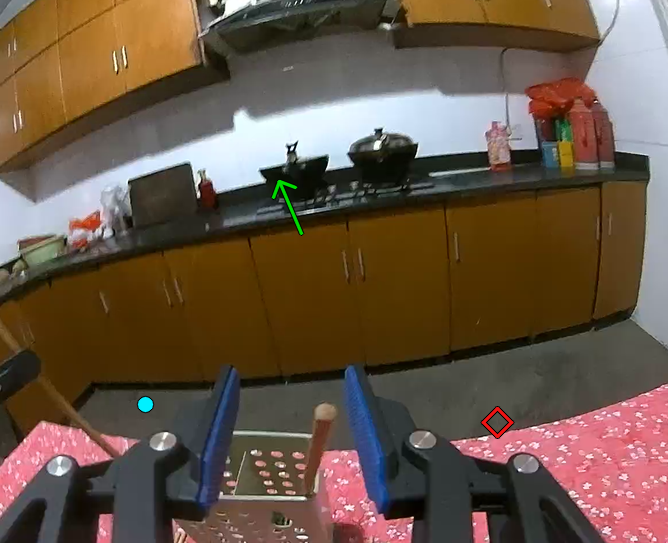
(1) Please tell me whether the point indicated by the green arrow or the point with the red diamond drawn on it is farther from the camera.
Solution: the point indicated by the green arrow
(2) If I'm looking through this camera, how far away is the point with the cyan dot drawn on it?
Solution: 1.48 m
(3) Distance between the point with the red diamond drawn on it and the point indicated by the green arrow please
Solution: 1.30 m
